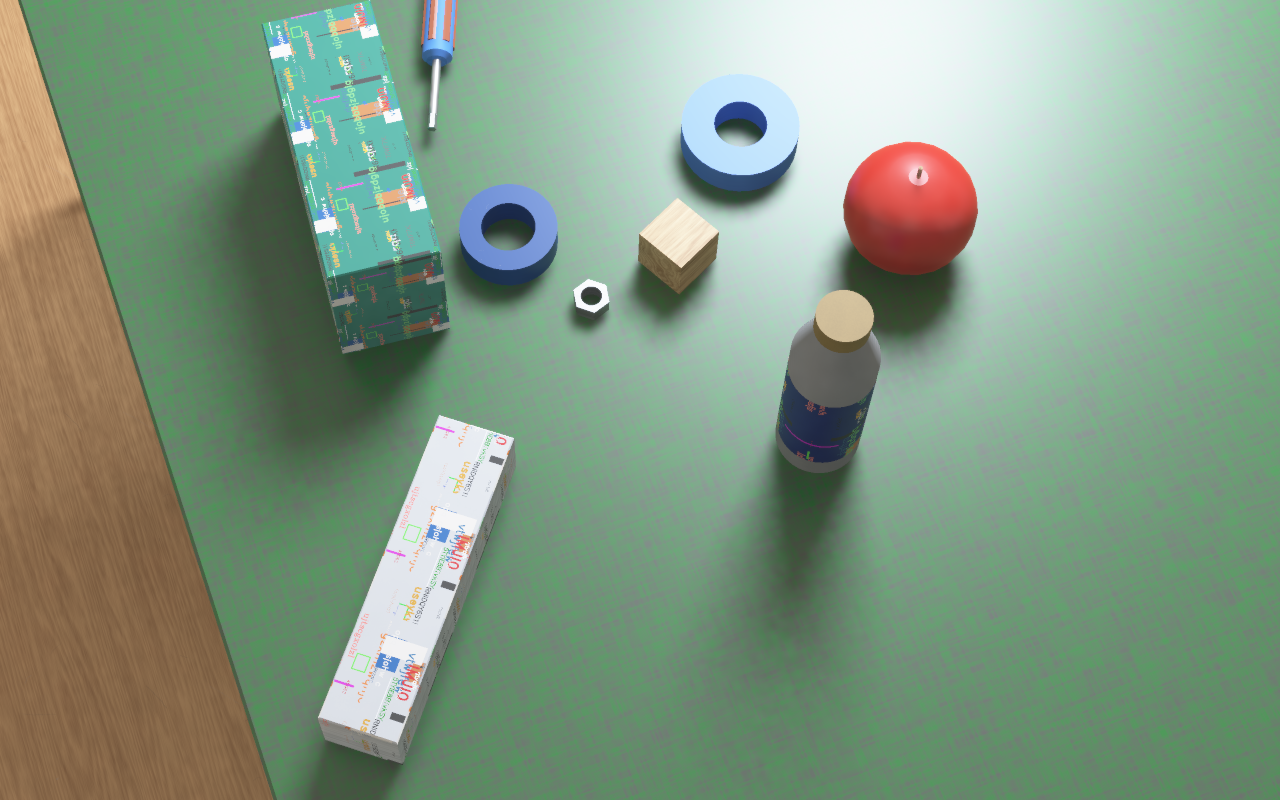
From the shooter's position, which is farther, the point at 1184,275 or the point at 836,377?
the point at 1184,275

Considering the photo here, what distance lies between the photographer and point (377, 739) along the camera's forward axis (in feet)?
3.88

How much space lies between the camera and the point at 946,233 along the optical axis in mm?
1293

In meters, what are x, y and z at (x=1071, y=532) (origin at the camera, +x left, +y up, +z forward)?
(-0.243, -0.075, 1.279)

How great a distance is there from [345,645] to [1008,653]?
0.36m

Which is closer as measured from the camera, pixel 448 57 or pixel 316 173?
pixel 316 173

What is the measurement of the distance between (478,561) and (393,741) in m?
0.12

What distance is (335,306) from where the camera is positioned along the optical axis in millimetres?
1260

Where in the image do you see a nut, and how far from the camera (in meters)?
(591, 309), 1.320 meters

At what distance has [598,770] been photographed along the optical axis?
47.81 inches

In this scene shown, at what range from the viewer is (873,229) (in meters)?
1.30

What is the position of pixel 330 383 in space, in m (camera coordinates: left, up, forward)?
(0.178, 0.009, 1.307)

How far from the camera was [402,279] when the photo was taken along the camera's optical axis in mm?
1254

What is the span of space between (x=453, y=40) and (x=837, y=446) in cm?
35.9

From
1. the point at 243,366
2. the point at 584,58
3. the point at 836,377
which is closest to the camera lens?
the point at 836,377

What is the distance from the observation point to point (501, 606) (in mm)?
1252

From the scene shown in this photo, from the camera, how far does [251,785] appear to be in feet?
6.08

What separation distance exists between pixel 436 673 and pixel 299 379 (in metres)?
0.20
